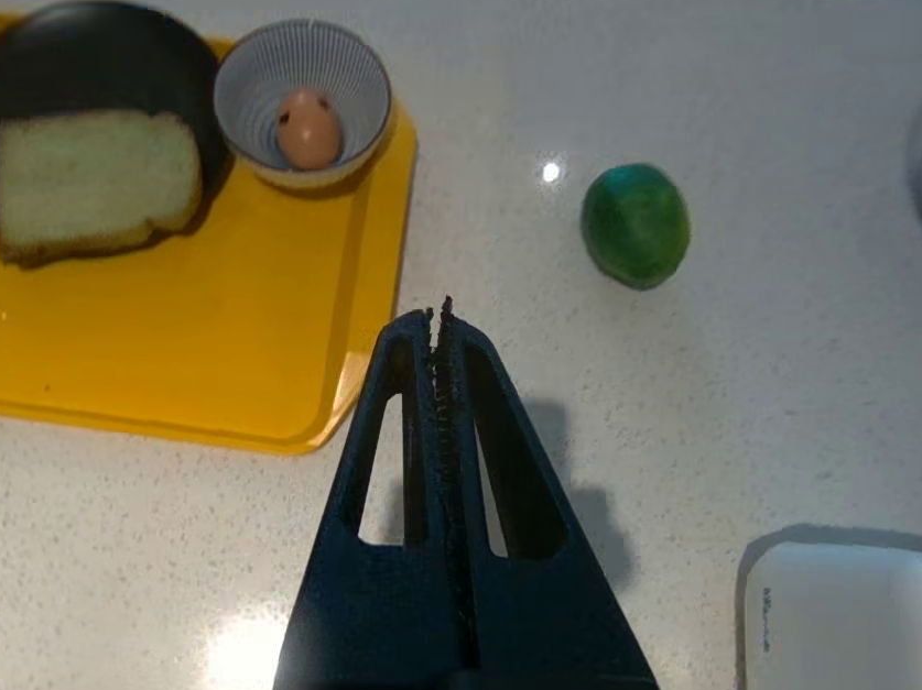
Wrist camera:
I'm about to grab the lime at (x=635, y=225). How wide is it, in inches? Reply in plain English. The lime at (x=635, y=225) is roughly 2.6 inches across.
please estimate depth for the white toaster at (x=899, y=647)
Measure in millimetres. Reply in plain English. The white toaster at (x=899, y=647) appears at a camera distance of 304 millimetres.
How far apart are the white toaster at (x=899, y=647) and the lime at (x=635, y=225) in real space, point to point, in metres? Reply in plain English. In the real scene, the white toaster at (x=899, y=647) and the lime at (x=635, y=225) are separated by 0.261 metres, point to point.
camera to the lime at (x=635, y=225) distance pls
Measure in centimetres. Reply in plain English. The distance from the camera to the lime at (x=635, y=225) is 44.3 centimetres.
